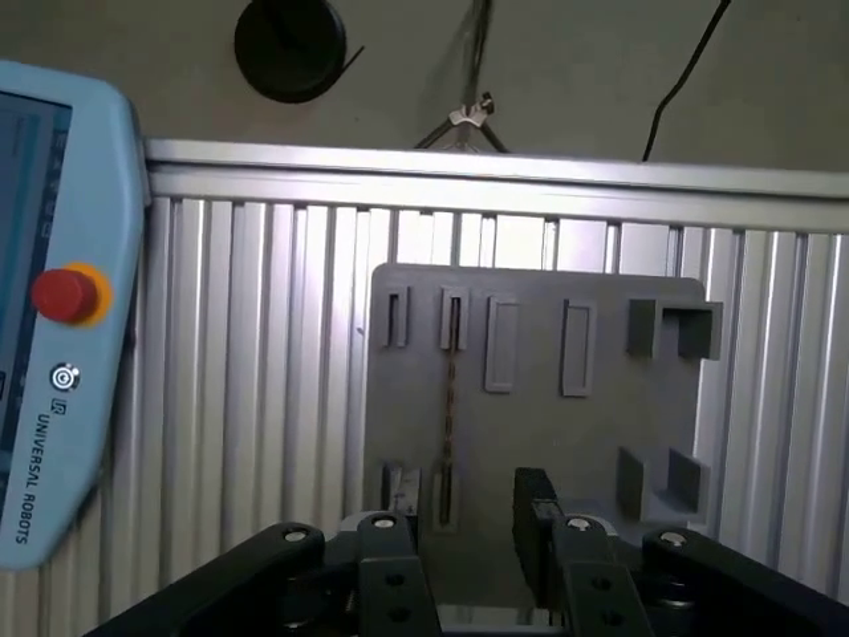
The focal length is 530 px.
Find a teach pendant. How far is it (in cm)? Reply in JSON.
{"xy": [53, 333], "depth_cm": 30.1}
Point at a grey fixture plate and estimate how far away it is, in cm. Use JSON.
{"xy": [531, 439], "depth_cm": 32.8}
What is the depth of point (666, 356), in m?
0.327
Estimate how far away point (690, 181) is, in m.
0.327
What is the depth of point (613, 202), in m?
0.329
